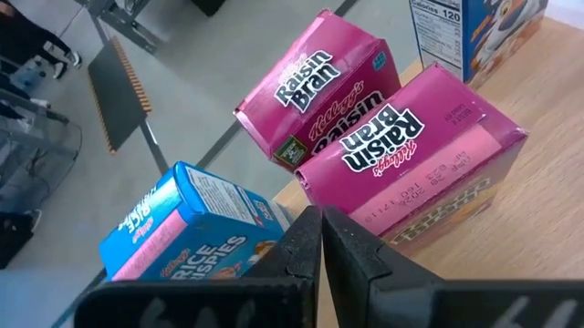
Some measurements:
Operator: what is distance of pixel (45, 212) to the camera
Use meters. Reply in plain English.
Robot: Pixel (45, 212) sits about 2.590 m away.
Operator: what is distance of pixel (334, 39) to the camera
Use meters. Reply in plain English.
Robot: Pixel (334, 39) sits about 0.131 m away.
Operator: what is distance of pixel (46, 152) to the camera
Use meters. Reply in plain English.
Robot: Pixel (46, 152) sits about 2.922 m away.
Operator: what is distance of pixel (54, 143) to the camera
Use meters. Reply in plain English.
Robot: Pixel (54, 143) sits about 2.678 m away.
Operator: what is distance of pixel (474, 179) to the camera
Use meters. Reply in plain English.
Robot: Pixel (474, 179) sits about 0.103 m away.
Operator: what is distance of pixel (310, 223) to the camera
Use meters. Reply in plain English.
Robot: Pixel (310, 223) sits about 0.088 m away.
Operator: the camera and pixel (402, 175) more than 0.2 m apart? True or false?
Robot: False
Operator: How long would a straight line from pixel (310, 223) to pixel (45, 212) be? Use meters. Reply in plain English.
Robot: Estimated: 3.366 m.
